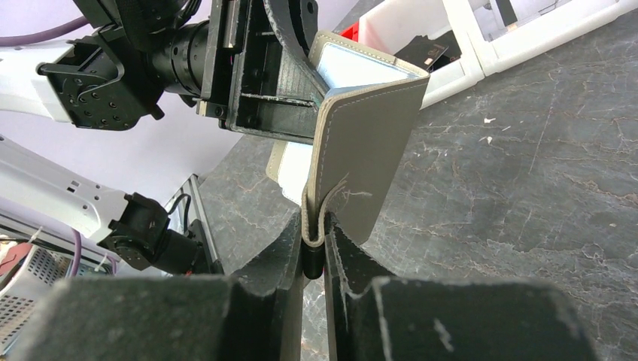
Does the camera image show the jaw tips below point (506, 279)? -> No.
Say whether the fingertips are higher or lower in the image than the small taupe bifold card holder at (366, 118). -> Lower.
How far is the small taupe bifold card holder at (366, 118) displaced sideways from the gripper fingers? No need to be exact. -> Right by 2cm.
